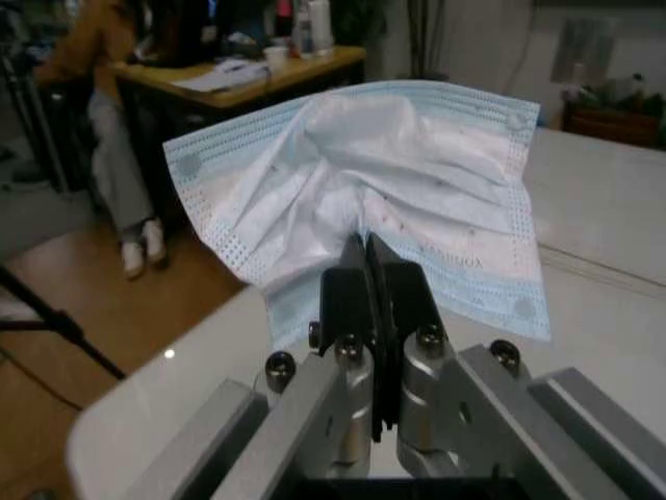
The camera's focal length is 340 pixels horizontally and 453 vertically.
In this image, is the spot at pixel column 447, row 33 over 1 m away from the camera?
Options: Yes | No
Yes
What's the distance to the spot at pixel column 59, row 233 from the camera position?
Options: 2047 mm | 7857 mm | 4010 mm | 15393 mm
2047 mm
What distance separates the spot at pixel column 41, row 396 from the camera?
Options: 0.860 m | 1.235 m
1.235 m
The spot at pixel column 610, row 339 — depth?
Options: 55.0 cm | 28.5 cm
28.5 cm
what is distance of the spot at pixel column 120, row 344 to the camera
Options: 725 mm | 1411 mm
1411 mm
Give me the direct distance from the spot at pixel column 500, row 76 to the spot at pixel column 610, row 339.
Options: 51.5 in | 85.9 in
85.9 in
